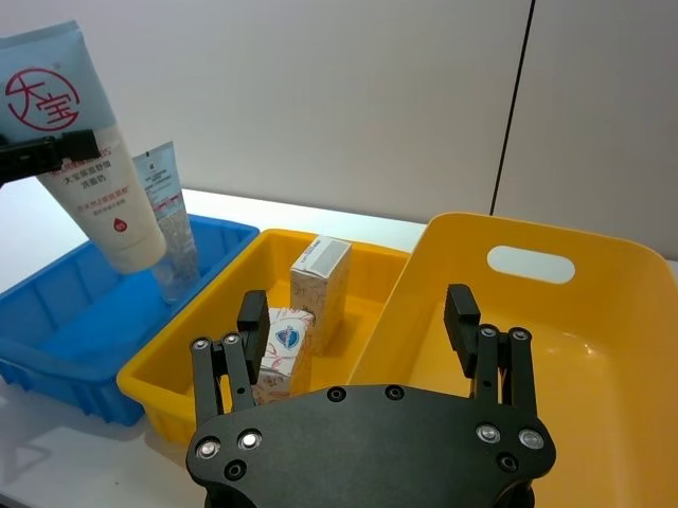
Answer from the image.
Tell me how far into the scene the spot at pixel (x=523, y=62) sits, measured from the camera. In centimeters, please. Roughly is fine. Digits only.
48

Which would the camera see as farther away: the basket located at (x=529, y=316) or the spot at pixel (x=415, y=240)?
spot at pixel (x=415, y=240)

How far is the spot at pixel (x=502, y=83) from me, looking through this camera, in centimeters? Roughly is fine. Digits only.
50

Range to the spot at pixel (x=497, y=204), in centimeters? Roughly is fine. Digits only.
59

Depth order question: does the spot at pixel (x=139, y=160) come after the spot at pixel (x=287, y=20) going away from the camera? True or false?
false

